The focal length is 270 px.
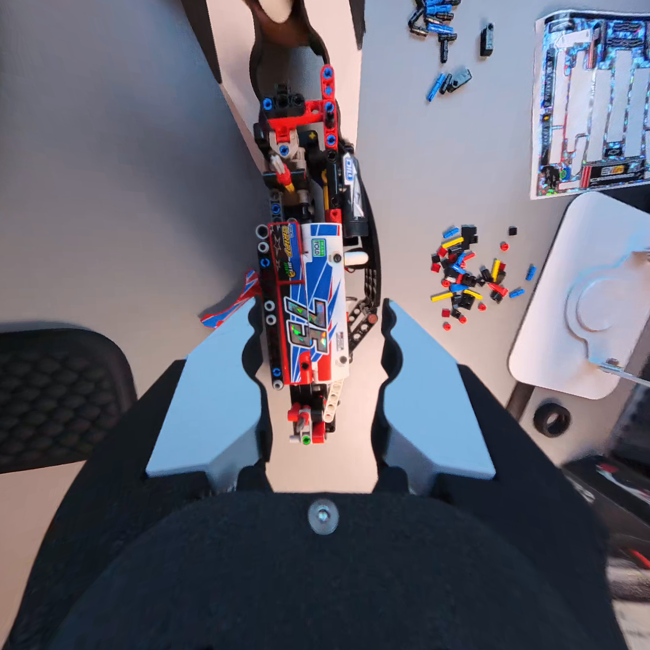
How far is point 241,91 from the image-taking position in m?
0.171

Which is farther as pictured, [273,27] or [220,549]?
[273,27]

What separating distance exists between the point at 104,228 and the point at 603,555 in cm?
60.7

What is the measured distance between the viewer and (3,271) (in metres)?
0.235

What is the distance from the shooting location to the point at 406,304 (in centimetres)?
29.7

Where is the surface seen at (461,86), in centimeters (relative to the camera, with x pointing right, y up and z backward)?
(13.2, 23.0, -26.4)

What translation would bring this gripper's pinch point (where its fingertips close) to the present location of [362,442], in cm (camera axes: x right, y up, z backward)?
(4.3, -15.2, -16.7)

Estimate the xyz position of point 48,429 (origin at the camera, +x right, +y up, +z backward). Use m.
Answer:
(-0.248, -0.094, -0.244)

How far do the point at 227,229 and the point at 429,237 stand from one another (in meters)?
0.203

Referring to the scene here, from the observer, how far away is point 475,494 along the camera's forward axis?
57 mm

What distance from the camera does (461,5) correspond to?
0.823 feet

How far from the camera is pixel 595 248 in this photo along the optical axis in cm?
31.3

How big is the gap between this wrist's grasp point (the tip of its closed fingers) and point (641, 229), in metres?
0.414

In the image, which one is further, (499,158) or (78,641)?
(499,158)

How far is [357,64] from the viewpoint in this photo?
168 mm

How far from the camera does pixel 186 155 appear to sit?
241mm

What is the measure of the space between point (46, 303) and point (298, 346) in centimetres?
25.0

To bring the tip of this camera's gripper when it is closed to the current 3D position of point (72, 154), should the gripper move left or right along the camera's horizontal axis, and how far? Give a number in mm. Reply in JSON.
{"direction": "left", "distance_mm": 211}

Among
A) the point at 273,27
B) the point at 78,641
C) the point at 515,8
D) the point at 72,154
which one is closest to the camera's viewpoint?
the point at 78,641

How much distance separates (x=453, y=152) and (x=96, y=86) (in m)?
0.320

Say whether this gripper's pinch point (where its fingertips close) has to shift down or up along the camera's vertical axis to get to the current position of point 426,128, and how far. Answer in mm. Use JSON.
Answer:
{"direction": "up", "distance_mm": 178}

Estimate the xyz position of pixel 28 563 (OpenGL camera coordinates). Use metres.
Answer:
(-0.308, -0.248, -0.283)

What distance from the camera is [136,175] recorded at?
0.238m

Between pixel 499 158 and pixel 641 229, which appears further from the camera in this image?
pixel 641 229

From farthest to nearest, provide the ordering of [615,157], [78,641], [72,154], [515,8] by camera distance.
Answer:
[615,157]
[515,8]
[72,154]
[78,641]

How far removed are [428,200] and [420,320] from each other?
0.410 feet

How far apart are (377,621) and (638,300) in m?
0.483
